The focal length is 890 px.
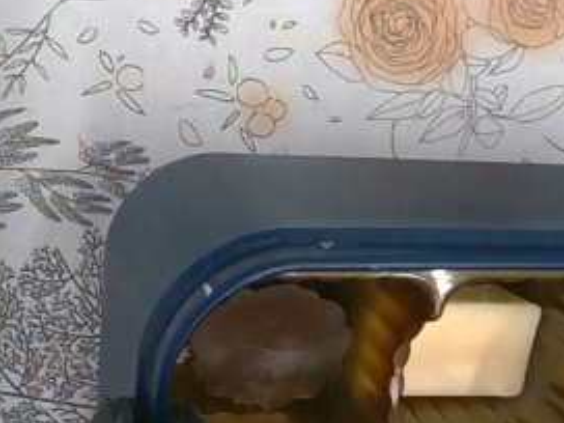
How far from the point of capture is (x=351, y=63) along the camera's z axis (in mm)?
280

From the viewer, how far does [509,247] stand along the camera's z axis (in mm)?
140

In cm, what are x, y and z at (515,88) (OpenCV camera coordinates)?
(7.0, -3.7, 28.9)

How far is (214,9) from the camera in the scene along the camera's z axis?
0.274m

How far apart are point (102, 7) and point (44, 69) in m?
0.025

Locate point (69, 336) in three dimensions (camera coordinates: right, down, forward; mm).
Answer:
(-63, 37, 255)

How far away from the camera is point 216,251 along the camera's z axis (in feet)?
0.421

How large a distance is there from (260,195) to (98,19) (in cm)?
13.1

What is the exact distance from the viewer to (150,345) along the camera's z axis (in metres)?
0.127

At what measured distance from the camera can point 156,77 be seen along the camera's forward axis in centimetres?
26.9

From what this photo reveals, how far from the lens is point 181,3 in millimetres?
273

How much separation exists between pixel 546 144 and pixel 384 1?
0.217 ft

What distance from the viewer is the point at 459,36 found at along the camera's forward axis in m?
0.288

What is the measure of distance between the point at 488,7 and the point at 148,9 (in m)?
0.104

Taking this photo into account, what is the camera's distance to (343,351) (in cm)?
17.4

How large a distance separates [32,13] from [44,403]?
0.115 meters

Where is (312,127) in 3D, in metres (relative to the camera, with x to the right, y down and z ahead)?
(0.008, -0.025, 0.276)
